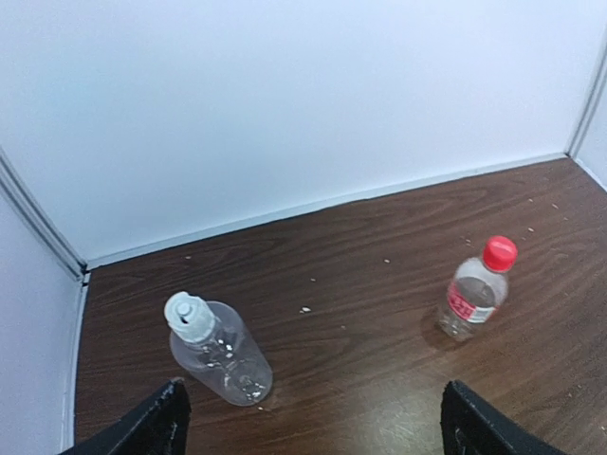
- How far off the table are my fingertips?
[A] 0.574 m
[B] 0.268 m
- B
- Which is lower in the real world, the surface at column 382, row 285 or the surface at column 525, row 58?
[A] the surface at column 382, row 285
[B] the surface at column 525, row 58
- A
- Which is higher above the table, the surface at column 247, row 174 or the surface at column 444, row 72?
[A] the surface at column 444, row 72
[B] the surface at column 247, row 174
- A
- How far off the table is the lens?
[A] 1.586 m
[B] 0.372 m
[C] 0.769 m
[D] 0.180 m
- B
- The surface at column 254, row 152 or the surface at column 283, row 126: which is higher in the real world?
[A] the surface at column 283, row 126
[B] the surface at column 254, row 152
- A
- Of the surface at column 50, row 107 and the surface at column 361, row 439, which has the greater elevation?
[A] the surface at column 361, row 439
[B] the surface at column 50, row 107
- B
